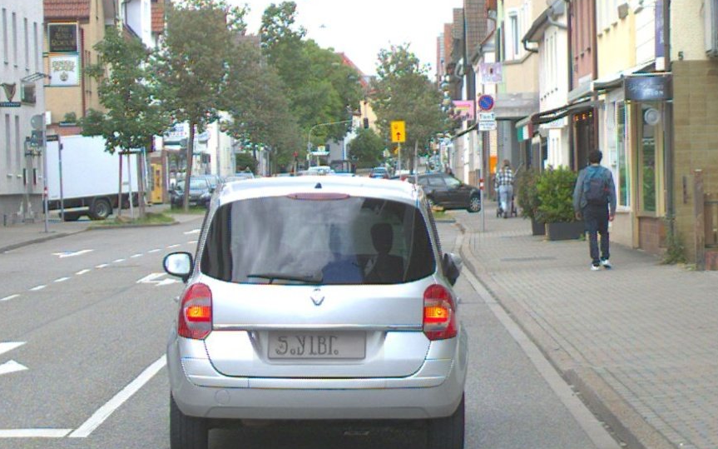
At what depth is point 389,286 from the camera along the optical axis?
49.4 ft

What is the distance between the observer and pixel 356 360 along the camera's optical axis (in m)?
15.0

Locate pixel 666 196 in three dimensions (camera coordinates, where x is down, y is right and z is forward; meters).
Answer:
(-0.47, 5.18, 48.07)

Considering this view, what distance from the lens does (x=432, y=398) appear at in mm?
14907

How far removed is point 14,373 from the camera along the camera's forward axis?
22.3 meters

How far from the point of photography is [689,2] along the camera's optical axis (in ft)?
138

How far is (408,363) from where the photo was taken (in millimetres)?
14980

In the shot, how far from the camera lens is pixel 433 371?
590 inches

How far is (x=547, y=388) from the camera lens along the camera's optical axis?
68.7 ft

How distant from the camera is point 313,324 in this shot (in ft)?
49.1
